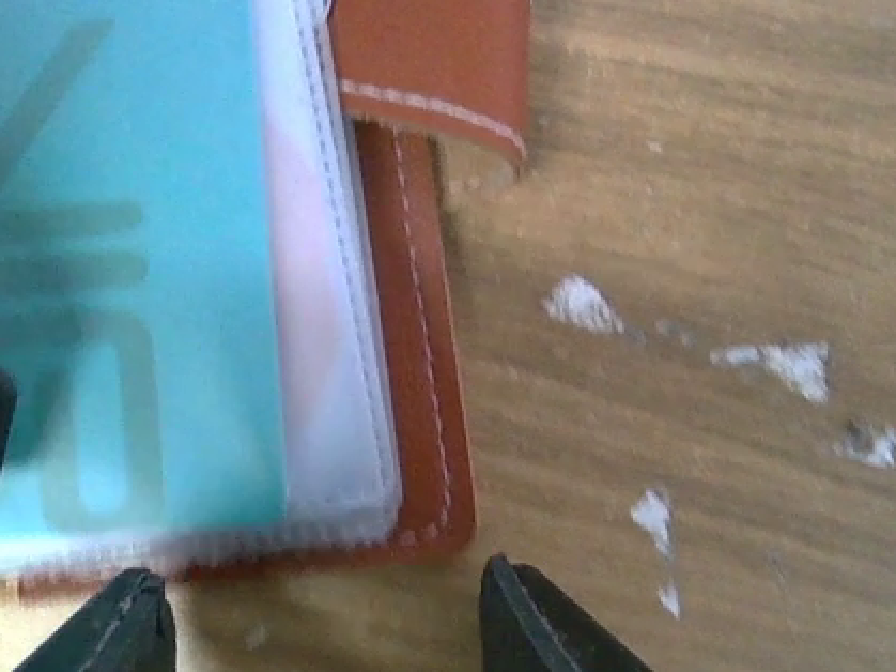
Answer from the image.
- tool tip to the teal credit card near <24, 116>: 0.07 m.
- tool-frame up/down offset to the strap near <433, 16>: 0.06 m up.
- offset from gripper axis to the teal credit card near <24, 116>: 0.03 m left, 0.05 m up.
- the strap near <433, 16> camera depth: 0.09 m.
